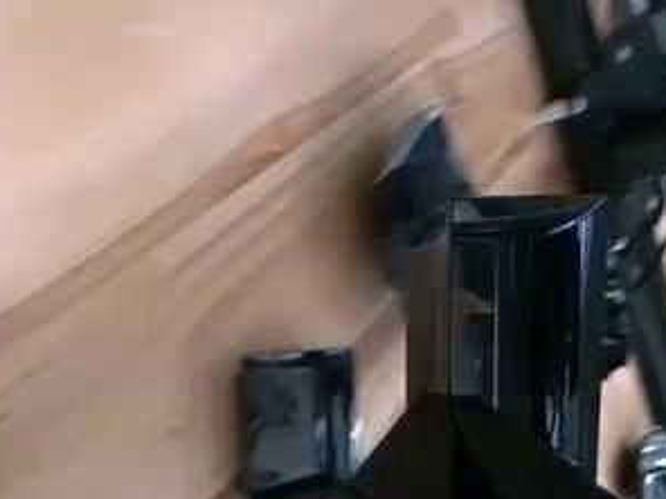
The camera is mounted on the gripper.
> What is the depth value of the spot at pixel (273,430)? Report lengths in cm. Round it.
The spot at pixel (273,430) sits about 28 centimetres away.
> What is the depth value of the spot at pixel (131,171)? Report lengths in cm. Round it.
The spot at pixel (131,171) sits about 26 centimetres away.
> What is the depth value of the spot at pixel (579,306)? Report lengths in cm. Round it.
The spot at pixel (579,306) sits about 12 centimetres away.
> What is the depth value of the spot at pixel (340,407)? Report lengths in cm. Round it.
The spot at pixel (340,407) sits about 30 centimetres away.
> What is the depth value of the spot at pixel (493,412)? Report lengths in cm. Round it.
The spot at pixel (493,412) sits about 9 centimetres away.
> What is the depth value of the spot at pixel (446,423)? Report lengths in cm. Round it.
The spot at pixel (446,423) sits about 9 centimetres away.
